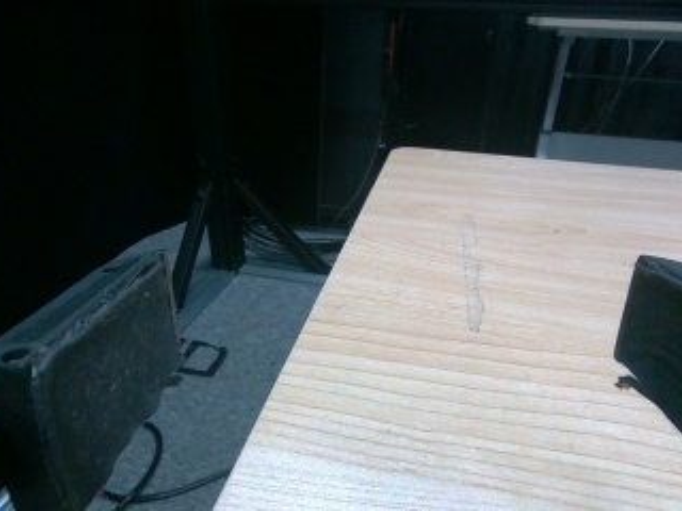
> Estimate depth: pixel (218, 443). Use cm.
73.6
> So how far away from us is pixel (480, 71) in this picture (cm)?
115.7
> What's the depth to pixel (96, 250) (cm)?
104.9
